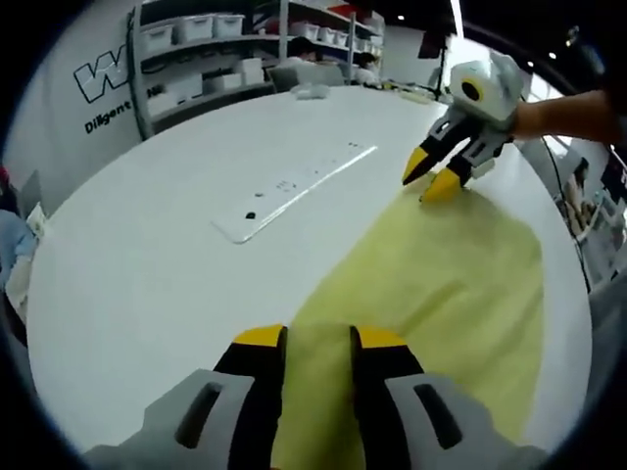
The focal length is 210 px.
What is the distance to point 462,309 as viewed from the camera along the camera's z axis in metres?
0.127

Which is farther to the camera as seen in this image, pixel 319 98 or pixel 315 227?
pixel 319 98

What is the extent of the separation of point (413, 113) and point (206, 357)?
34.94 inches

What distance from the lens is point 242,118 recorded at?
0.461 meters

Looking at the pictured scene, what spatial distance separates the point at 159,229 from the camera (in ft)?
0.600

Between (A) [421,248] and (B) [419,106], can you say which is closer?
(A) [421,248]

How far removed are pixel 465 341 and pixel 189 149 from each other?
49.4cm

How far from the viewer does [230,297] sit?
140mm

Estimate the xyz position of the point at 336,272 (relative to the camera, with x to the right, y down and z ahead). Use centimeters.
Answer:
(1.4, 2.9, 15.5)

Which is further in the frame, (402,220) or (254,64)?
(254,64)

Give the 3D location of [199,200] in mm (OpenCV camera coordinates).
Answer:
(-140, -41, 217)

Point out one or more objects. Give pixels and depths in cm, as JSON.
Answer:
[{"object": "pale yellow garment", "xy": [451, 284], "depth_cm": 14.4}, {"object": "round white table", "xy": [147, 264], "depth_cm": 15.1}]

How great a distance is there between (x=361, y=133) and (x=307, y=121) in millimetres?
131

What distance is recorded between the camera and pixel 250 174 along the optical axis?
255mm

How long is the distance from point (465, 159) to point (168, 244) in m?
0.319

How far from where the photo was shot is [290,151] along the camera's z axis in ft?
1.002

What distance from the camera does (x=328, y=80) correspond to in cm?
103.8

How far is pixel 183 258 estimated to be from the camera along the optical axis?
0.160m
